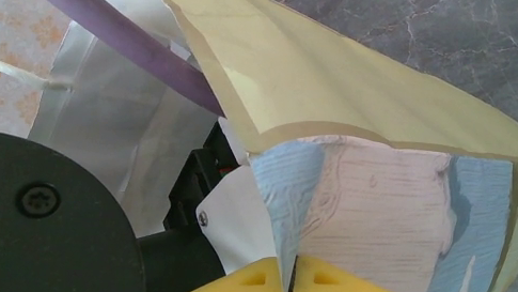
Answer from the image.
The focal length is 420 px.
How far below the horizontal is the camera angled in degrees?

49°

